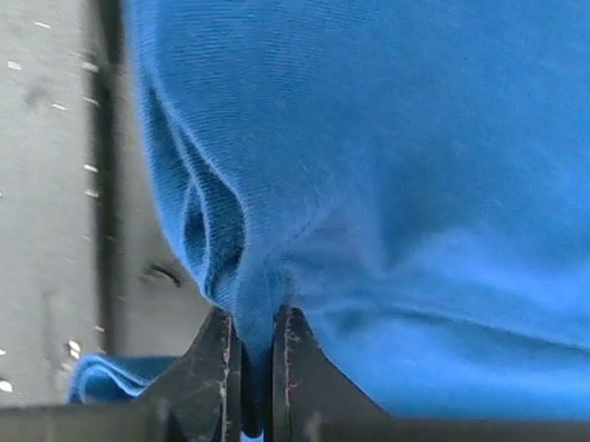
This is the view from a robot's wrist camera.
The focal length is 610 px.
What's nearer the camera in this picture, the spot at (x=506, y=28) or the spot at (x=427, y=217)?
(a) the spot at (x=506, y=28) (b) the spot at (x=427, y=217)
(a)
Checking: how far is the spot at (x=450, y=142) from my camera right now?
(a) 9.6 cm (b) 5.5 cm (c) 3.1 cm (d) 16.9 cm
(d)
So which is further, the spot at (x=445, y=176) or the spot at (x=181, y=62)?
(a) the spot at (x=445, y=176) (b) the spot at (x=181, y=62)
(a)
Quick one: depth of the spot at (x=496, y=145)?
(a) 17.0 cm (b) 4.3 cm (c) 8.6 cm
(a)
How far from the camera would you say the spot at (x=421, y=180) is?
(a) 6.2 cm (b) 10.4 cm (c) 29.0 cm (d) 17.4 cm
(d)
